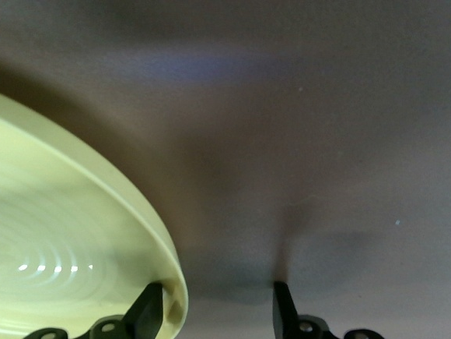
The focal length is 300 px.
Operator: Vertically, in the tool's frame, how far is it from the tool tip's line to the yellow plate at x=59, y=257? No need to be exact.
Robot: 3 cm up
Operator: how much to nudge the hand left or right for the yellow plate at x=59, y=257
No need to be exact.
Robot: 7 cm left
